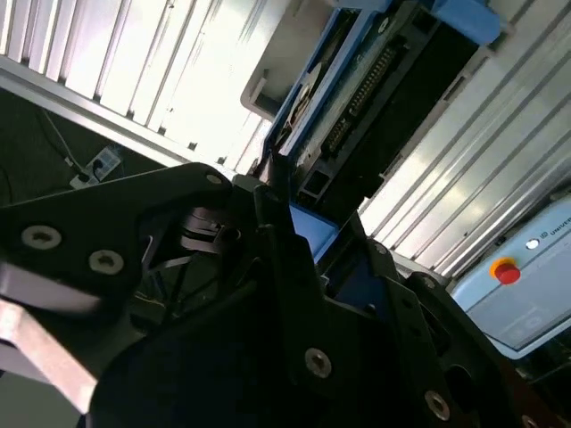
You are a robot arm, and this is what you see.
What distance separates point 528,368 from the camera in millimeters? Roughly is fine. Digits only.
1864

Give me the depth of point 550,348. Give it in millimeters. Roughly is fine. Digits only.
1769

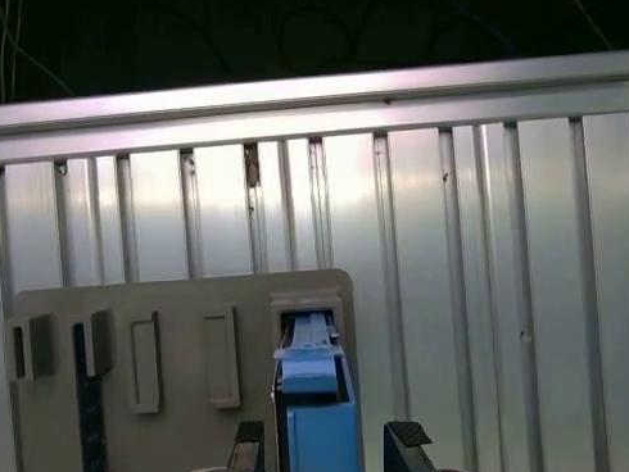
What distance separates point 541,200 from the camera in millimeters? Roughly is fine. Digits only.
316

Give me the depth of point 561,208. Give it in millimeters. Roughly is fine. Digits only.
316

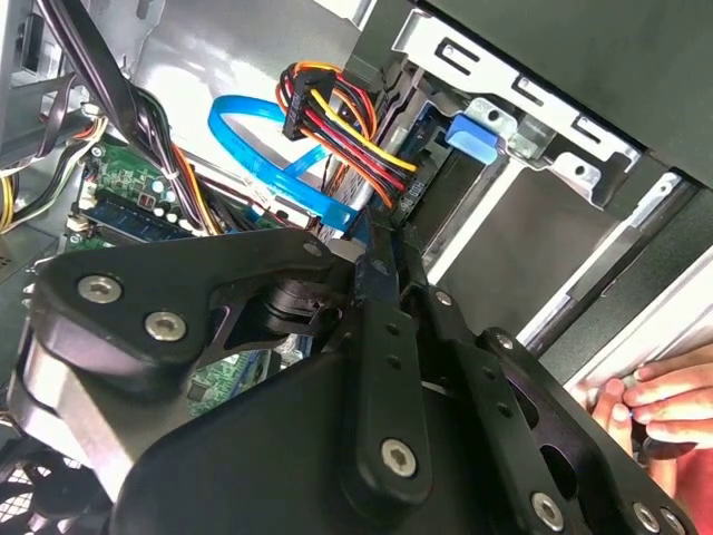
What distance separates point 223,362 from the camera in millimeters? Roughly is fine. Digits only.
380

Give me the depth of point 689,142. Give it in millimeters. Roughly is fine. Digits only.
127

